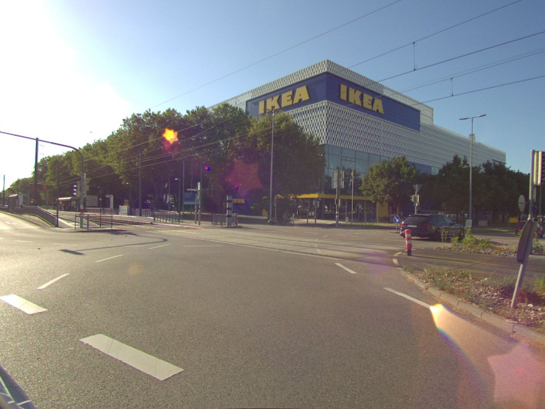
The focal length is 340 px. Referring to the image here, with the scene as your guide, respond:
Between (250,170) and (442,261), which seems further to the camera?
(250,170)

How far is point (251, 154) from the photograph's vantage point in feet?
175

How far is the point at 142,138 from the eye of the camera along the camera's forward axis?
212 ft

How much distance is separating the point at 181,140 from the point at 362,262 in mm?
56445

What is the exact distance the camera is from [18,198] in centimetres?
4717

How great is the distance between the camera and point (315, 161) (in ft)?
183

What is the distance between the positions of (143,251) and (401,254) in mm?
8909

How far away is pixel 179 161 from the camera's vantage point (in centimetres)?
7331

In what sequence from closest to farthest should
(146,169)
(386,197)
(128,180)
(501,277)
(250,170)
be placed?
(501,277) → (250,170) → (386,197) → (146,169) → (128,180)

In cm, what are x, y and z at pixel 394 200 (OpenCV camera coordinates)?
(2082, -63, 5829)

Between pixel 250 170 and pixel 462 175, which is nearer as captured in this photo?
pixel 250 170

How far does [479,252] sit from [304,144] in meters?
41.2

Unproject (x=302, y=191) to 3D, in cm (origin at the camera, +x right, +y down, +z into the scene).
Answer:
(456, -193, 5200)

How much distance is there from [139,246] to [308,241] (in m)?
7.63

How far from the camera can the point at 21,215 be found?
42.8 m

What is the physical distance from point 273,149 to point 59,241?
37.0m

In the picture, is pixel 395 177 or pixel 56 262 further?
pixel 395 177

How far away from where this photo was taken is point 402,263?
9.34 metres

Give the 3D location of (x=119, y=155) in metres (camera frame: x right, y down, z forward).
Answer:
(-30.25, -9.34, 66.63)

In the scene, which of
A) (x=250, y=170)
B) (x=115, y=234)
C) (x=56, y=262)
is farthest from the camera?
(x=250, y=170)

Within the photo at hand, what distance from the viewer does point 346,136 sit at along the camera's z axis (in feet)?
243

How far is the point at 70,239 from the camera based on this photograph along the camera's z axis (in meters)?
16.6

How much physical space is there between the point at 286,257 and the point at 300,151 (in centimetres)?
4203
